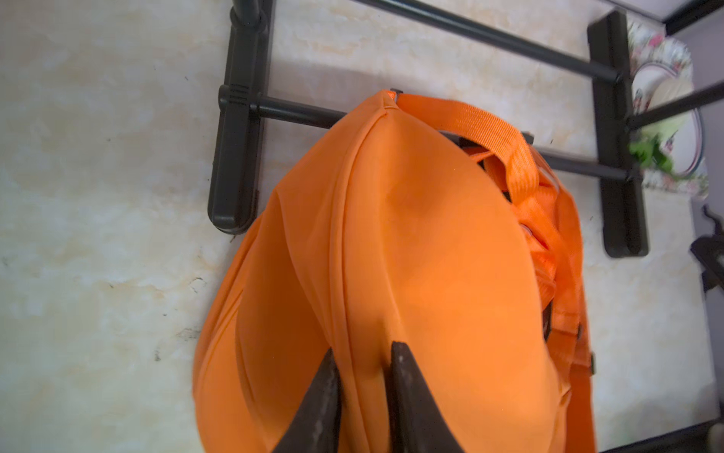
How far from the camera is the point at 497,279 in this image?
14.1 centimetres

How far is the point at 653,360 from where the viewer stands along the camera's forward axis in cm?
42.2

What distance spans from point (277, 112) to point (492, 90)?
0.312 meters

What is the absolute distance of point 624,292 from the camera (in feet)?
1.372

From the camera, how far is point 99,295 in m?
0.226

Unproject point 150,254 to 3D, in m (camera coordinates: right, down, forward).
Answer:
(-0.195, 0.024, 0.239)

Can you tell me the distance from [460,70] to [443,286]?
34.4cm

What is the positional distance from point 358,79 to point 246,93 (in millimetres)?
139

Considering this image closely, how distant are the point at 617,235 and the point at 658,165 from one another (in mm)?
156

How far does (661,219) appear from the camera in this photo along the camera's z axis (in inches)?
18.27

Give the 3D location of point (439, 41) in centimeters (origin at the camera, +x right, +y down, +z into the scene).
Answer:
(10.7, -24.1, 34.9)

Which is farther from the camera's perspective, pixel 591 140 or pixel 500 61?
pixel 591 140

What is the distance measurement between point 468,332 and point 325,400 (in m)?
0.084

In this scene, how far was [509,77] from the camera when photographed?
38.2cm

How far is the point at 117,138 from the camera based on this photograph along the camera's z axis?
0.778ft

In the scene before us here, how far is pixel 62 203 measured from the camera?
22.3cm

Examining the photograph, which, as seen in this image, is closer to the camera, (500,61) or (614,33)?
(500,61)

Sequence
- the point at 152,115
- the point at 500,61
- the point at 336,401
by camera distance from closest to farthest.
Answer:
the point at 336,401
the point at 152,115
the point at 500,61

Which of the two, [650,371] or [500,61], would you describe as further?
[650,371]

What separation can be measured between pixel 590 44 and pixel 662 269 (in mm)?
392

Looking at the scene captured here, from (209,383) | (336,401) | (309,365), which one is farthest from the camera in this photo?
(209,383)

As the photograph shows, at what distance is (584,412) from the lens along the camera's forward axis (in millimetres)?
268

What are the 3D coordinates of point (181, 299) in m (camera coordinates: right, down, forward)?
(-0.169, 0.063, 0.243)
